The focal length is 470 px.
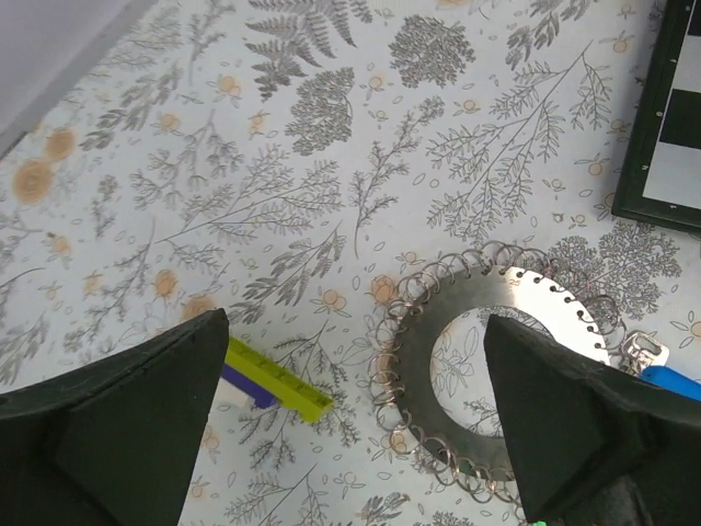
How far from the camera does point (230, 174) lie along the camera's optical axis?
371mm

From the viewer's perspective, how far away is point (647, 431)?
0.216ft

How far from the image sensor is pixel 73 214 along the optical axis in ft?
1.310

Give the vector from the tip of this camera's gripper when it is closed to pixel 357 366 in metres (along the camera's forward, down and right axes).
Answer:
(0.182, 0.052, 0.004)

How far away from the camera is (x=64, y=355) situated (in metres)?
0.384

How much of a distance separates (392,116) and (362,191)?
60mm

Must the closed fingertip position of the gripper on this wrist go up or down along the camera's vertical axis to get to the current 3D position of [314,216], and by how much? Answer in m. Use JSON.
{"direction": "up", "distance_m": 0.055}

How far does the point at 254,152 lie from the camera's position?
0.369 m

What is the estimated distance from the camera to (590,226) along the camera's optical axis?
12.15 inches

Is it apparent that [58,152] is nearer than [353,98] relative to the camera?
No

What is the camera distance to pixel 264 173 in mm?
365

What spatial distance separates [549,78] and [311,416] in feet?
0.927

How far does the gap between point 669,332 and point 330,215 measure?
238mm

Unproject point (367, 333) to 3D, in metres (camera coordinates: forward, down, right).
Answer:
(0.332, 0.050, 0.012)

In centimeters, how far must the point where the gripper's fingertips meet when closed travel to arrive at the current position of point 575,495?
7.8

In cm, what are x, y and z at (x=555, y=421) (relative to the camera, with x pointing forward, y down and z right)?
(9.6, 3.3, 4.3)

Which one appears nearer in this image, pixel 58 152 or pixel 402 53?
pixel 402 53

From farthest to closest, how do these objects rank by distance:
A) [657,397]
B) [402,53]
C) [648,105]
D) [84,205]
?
[84,205]
[402,53]
[648,105]
[657,397]

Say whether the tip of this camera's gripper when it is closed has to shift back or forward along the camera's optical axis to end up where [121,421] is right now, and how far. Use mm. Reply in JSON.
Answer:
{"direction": "back", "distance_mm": 60}

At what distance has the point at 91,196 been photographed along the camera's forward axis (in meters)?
0.397

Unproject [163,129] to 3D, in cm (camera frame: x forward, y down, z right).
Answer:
(39.0, -11.0, -15.4)

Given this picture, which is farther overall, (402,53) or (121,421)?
(402,53)

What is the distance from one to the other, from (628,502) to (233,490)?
0.324m

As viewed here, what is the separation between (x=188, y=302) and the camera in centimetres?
36.5

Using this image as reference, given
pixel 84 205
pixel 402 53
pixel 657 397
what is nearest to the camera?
pixel 657 397

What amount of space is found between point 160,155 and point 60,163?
0.319 ft

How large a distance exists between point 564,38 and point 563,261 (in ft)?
0.518
